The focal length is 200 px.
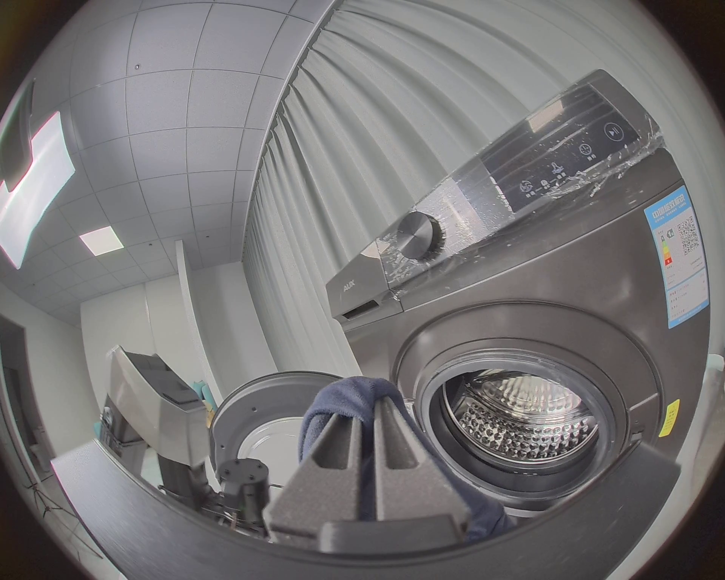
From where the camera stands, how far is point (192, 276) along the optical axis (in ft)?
10.115

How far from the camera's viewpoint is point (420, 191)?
0.743 metres

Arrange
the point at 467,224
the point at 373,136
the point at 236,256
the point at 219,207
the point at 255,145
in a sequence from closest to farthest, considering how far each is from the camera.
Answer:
the point at 467,224, the point at 373,136, the point at 255,145, the point at 219,207, the point at 236,256

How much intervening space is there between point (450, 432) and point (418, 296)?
330 mm

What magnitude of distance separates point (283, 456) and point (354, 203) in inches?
42.95

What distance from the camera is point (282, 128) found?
1485 mm

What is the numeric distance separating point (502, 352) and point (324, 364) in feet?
5.783

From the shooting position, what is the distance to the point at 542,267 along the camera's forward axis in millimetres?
145

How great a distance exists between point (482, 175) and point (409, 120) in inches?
34.25

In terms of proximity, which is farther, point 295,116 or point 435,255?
point 295,116

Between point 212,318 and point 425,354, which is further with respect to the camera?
point 212,318

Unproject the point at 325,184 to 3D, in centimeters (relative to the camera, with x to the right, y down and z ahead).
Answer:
(-25.2, -69.1, 118.0)

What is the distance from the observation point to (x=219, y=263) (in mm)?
3644

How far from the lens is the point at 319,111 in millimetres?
1078

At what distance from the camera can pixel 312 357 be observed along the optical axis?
1959 mm

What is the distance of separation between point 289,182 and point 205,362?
2637 mm

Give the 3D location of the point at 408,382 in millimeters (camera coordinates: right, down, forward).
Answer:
(85, 176, 345)

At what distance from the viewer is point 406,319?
0.973ft

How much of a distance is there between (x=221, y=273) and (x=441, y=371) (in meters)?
4.643

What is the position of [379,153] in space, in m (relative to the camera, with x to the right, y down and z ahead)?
(0.079, -0.696, 0.876)

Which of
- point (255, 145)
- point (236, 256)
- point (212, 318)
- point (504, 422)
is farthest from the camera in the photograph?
point (236, 256)

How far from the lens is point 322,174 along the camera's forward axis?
1.179 meters

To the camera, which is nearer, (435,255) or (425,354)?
(435,255)
